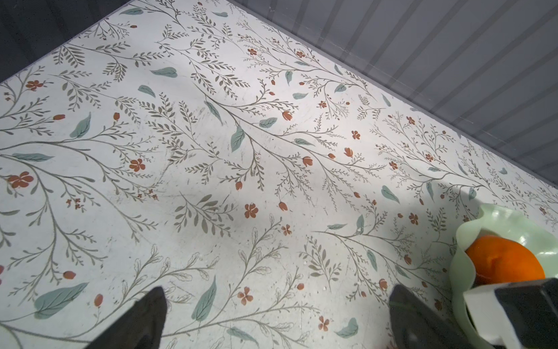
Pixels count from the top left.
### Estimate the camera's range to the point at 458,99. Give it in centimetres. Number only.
46.0

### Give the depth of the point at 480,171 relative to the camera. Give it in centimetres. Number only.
42.8

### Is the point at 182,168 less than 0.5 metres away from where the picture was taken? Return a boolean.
true

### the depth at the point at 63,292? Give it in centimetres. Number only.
17.8

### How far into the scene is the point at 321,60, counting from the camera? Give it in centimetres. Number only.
42.1

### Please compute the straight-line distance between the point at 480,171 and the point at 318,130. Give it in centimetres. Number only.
33.7

